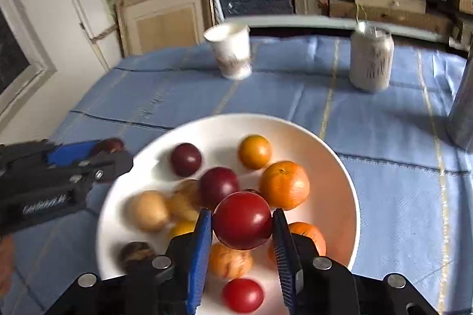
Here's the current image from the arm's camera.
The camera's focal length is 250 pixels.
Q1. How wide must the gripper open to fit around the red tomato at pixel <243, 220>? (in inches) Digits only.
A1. 1.1

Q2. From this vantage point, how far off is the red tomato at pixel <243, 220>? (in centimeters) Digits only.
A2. 10.9

